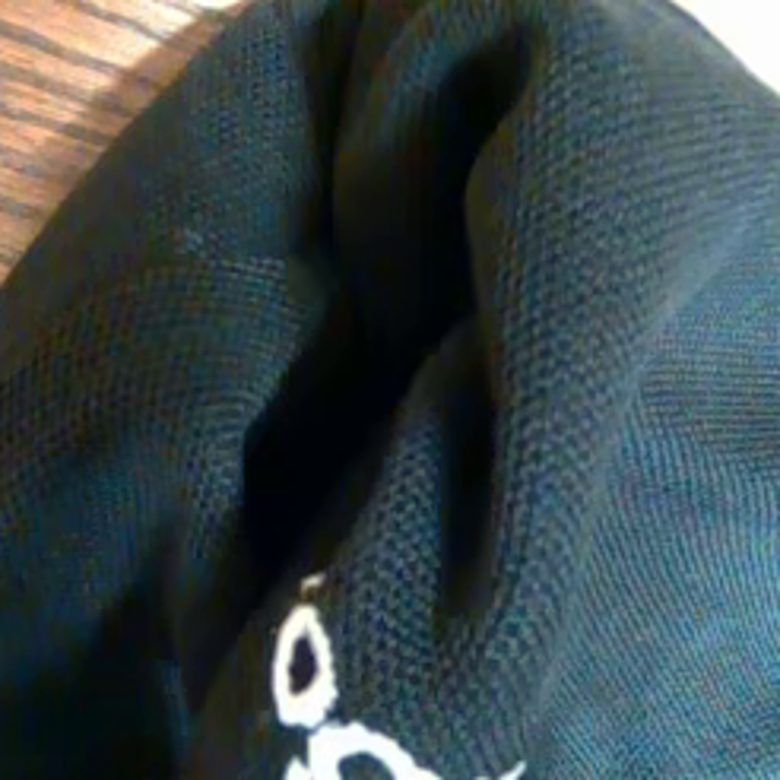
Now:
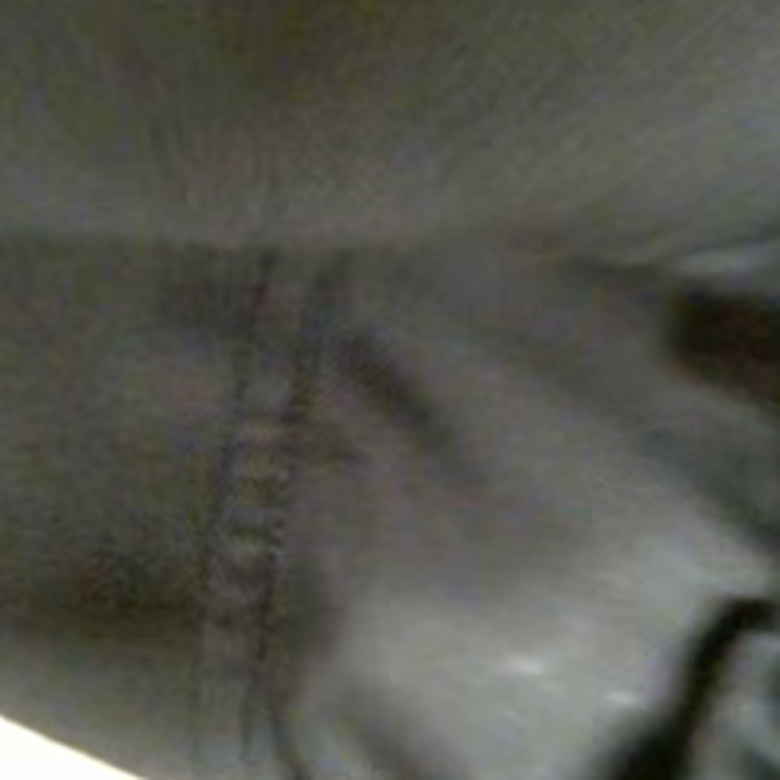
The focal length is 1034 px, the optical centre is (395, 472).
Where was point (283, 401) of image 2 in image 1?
out of view
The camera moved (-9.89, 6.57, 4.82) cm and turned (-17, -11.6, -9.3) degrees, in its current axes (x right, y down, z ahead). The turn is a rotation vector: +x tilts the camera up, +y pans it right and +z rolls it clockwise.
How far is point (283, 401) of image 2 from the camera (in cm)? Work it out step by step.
Match in image 1: out of view, so can't triangulate
Depth by eye ≈ 14.6 cm
